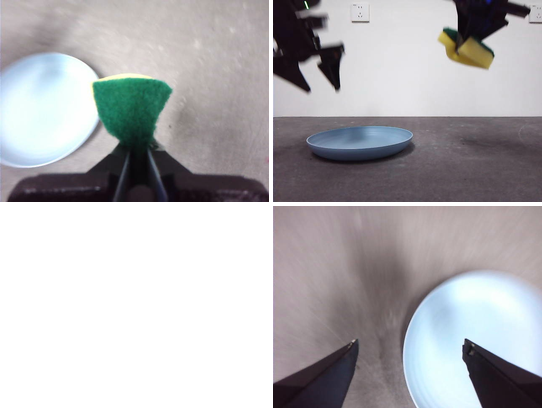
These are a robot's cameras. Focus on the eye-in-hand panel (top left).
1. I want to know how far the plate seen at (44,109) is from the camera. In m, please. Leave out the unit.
0.329
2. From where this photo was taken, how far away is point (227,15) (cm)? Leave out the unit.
41.8
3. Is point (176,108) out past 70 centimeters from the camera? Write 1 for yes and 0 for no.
0
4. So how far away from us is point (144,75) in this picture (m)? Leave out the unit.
0.359
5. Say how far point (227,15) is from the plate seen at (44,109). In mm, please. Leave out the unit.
421
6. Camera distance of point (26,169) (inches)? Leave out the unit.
11.6
